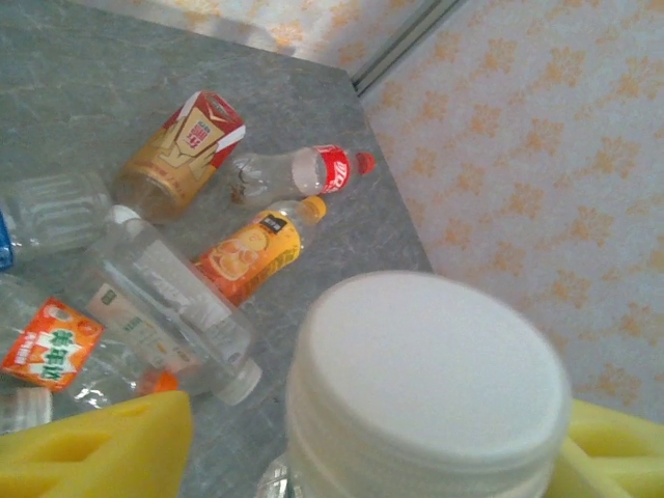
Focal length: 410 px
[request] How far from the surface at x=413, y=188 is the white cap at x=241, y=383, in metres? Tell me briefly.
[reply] Taking depth into account, the white cap at x=241, y=383 and the surface at x=413, y=188 are 0.52m apart.
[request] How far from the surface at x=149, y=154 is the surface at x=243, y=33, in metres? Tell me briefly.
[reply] Taking depth into account, the surface at x=243, y=33 and the surface at x=149, y=154 are 0.31m apart.
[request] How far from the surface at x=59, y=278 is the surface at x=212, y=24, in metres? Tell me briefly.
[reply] Taking depth into account, the surface at x=212, y=24 and the surface at x=59, y=278 are 0.39m apart.
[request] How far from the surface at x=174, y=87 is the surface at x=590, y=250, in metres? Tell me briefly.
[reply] Taking depth into account, the surface at x=590, y=250 and the surface at x=174, y=87 are 0.58m apart.
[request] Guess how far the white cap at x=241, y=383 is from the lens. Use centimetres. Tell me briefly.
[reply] The camera sees the white cap at x=241, y=383 at a depth of 33cm.
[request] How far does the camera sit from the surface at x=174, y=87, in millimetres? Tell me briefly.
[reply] From the viewpoint of this photo, the surface at x=174, y=87 is 482mm away.
